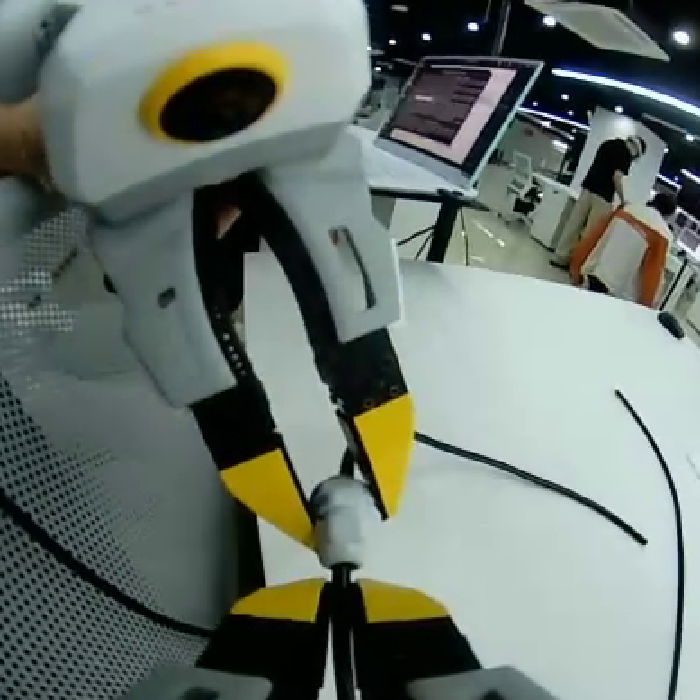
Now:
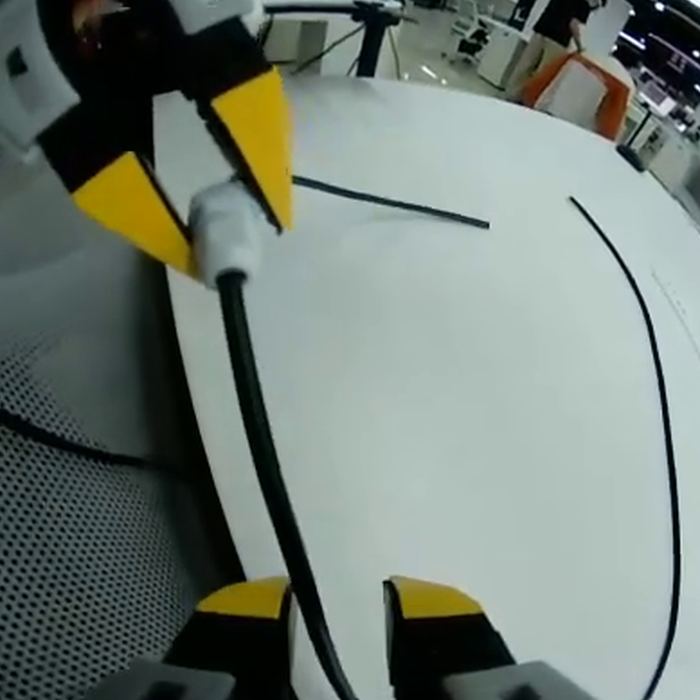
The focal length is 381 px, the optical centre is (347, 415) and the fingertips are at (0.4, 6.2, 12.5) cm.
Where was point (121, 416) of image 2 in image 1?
[195, 589]
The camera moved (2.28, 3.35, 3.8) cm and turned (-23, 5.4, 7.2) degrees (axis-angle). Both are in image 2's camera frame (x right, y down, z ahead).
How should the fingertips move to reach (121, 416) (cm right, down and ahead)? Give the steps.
In image 1: (195, 589)
Lens distortion: too large to triangulate
Estimated depth ≈ 19.1 cm
Right of the camera ≈ -12.9 cm
Down from the camera ≈ 0.1 cm
Offset = (right, down, depth) - fingertips = (-12.9, 0.1, 19.1) - (0.4, 6.2, 12.5) = (-13.3, -6.1, 6.6) cm
Between the fingers? no
